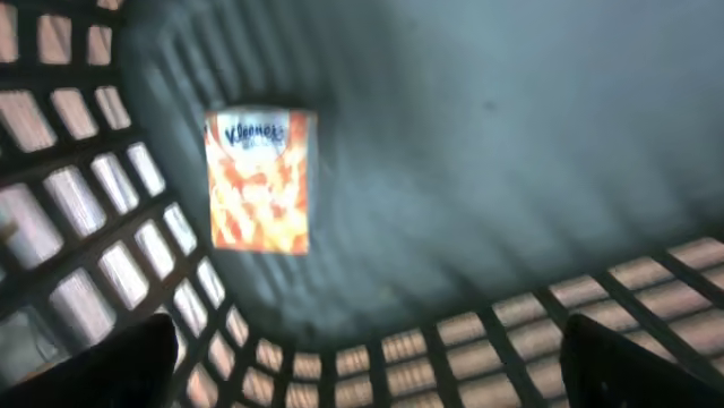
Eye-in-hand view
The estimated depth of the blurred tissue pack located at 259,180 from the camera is 18.8cm.
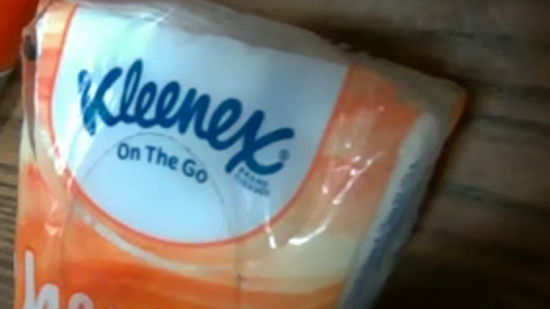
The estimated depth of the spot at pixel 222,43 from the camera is 7.2cm.
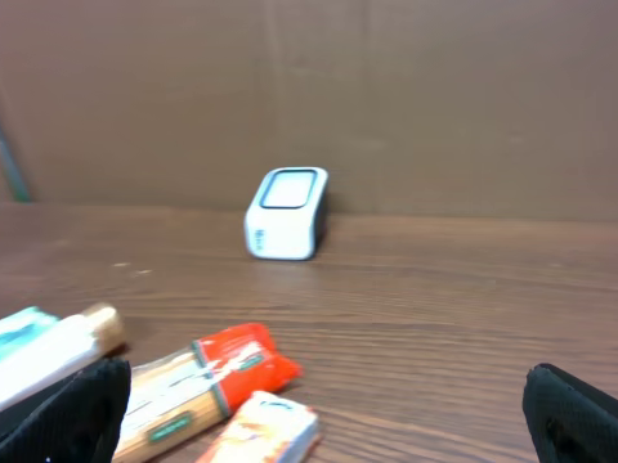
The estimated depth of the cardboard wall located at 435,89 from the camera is 54.5cm.
